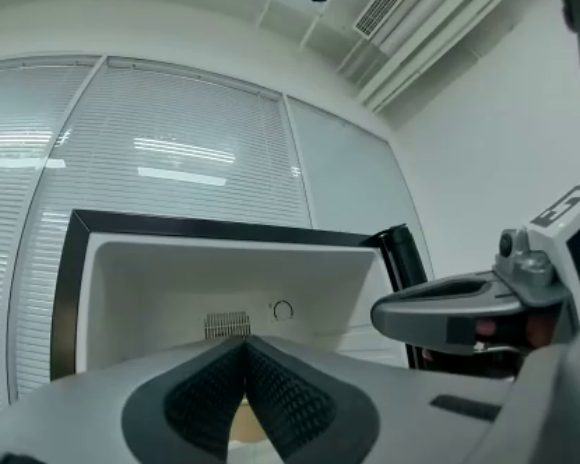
Query: For this image, is the camera closer to point (361, 341) or not, when compared with point (94, 361)?
Result: No.
Query: please estimate depth for point (125, 277)
In mm, please.
Result: 185 millimetres.
Query: Let me know the depth of point (90, 271). In mm, please.
Result: 117 millimetres.
Query: From where this photo was taken, how far away is point (277, 122) (mm)?
Result: 1090 millimetres.
Query: How long would a straight line from point (299, 130) to point (361, 341) be (mm)?
Result: 1114 millimetres.
Query: So how far away from us is point (78, 323) in this picture (mm)?
Result: 98 millimetres.
